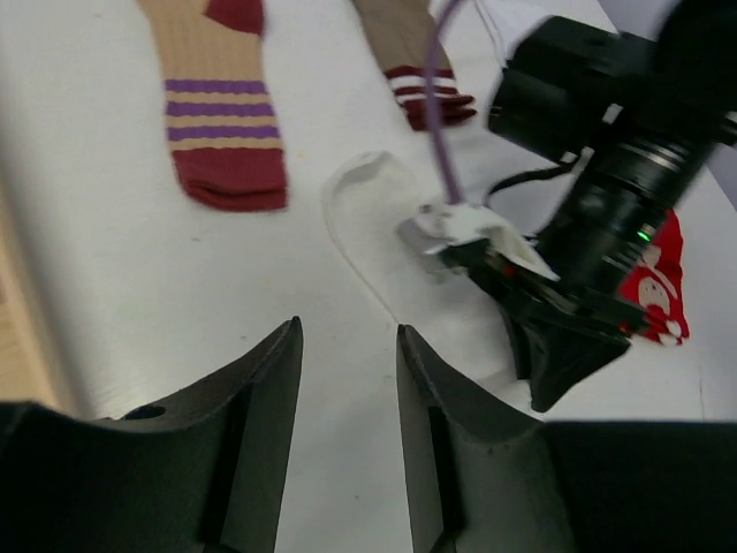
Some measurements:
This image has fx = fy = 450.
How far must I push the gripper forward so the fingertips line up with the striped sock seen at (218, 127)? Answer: 212mm in the pointing direction.
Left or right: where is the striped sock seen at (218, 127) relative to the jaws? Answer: My answer: left.
